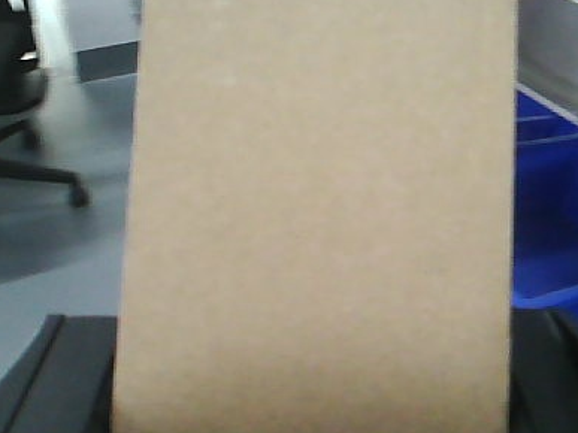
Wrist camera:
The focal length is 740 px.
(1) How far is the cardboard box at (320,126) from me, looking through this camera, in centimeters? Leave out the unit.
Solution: 8.6
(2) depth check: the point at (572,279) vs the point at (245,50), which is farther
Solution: point at (572,279)
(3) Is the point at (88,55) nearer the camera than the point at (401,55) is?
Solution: no
